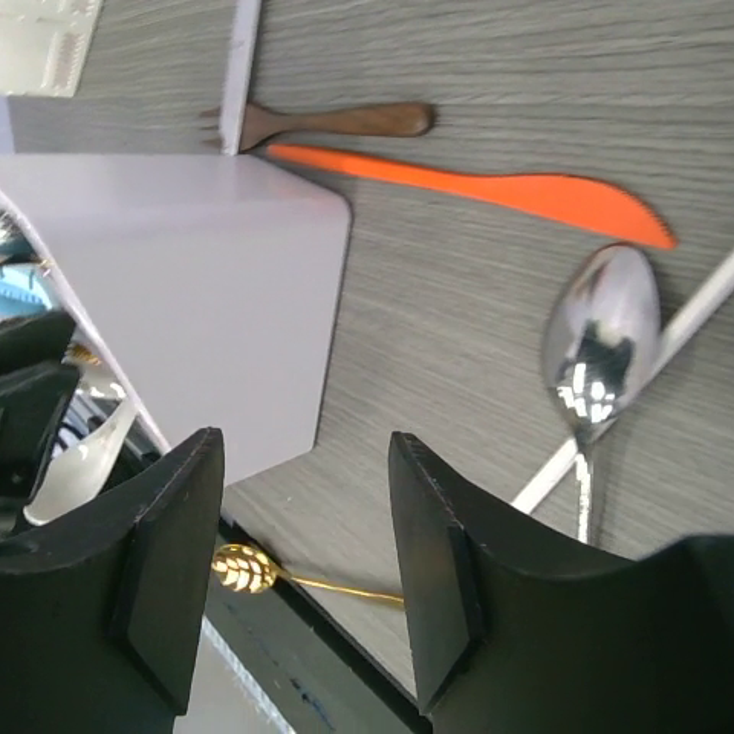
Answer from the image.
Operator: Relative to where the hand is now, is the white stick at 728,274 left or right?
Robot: Right.
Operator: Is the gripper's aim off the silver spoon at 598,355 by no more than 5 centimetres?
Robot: No.
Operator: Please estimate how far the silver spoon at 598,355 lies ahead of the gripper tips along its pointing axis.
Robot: 3.5 centimetres.
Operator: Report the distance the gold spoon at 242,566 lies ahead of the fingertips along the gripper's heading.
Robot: 7.2 centimetres.
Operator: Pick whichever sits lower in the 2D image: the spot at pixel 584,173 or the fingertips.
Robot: The fingertips.
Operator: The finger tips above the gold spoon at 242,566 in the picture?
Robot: Yes.
